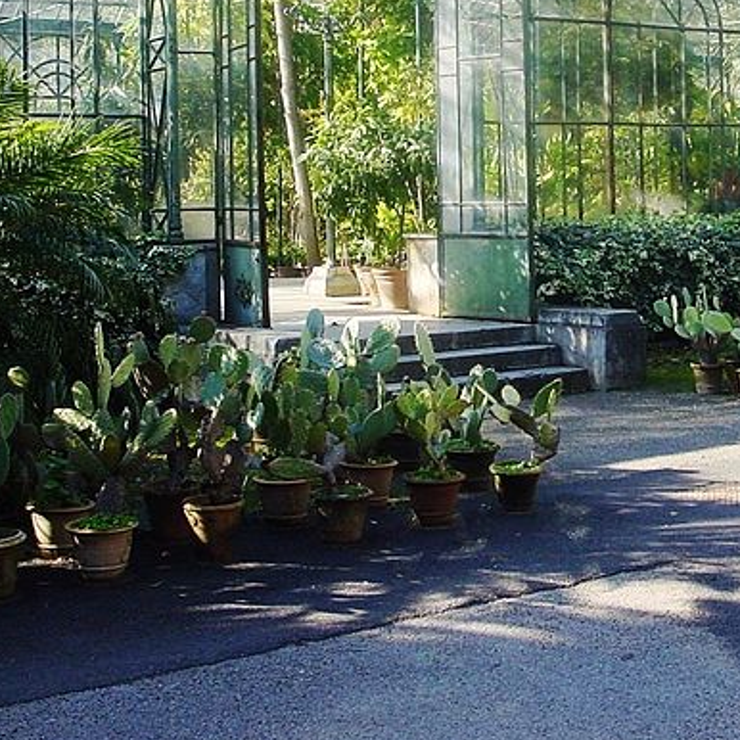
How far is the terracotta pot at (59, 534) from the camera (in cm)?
561.3
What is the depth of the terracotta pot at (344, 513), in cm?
595.3
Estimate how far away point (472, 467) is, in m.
6.934
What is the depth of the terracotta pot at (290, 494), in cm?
616.8
